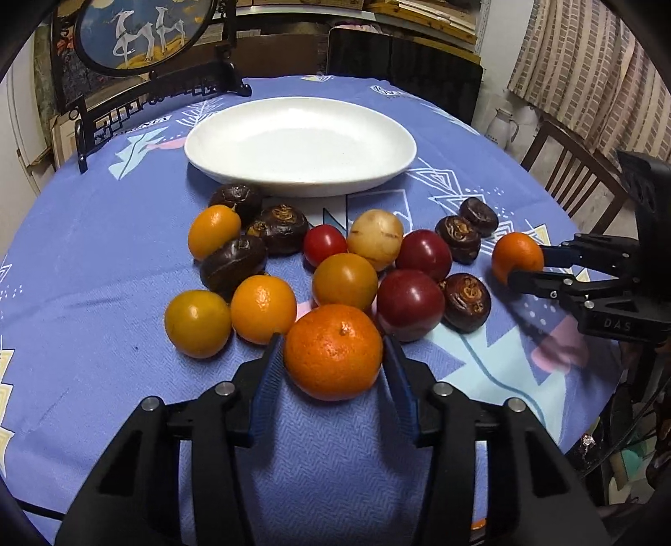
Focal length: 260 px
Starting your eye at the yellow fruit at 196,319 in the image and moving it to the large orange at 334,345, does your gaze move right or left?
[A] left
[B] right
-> B
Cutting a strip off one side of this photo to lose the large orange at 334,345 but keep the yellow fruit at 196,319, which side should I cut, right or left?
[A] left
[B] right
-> B
